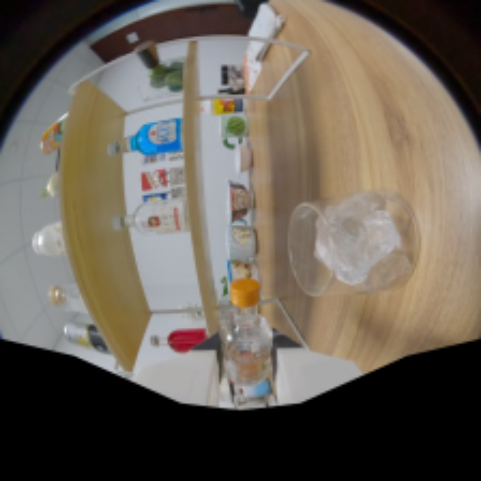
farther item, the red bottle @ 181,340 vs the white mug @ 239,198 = The white mug
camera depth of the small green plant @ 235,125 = 528 mm
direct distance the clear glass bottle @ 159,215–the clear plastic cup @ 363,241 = 179 mm
